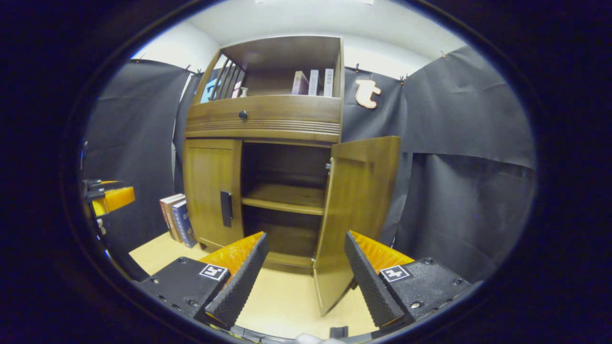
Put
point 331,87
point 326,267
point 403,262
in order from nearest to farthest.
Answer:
point 403,262, point 326,267, point 331,87

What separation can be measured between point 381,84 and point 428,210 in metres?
1.03

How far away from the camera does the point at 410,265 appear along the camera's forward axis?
0.07 meters

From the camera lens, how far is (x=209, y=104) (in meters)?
0.40

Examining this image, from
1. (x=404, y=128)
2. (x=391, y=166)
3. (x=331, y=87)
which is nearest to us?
(x=391, y=166)

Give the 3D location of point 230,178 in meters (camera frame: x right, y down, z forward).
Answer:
(-0.247, 0.011, 0.448)

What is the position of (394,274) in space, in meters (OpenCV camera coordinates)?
(0.053, 0.068, 0.063)

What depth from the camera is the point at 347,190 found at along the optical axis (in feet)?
0.87

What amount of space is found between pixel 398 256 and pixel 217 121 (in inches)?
21.68

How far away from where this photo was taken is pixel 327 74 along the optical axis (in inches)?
23.00

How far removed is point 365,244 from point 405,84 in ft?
4.39

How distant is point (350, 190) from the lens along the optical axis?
0.25 m

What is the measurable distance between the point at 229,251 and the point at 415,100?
1205 millimetres

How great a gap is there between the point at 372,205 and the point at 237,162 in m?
0.41

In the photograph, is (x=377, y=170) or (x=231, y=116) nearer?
(x=377, y=170)

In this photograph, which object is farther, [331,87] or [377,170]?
[331,87]

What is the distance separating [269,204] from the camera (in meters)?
0.45

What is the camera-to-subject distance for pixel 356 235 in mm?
135

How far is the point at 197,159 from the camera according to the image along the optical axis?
44.0cm

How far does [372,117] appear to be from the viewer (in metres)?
0.91

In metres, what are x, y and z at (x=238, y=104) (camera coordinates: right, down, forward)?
(-0.217, -0.253, 0.397)

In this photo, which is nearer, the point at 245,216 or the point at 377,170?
the point at 377,170

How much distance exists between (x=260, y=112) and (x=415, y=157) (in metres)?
0.93
